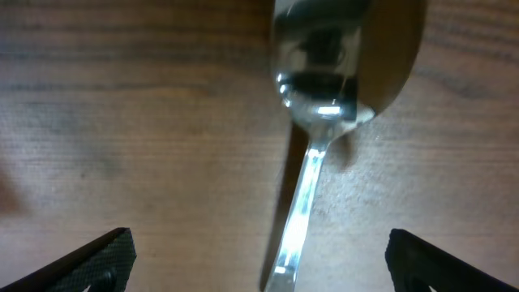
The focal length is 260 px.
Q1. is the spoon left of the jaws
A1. No.

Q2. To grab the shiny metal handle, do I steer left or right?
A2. Right.

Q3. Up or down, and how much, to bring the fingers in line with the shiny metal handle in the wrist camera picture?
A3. Target offset 5 cm down.

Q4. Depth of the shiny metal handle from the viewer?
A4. It's roughly 14 cm from the lens.

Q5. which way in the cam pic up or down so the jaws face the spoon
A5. Up from the camera's view.

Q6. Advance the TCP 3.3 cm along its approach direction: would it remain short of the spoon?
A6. No.

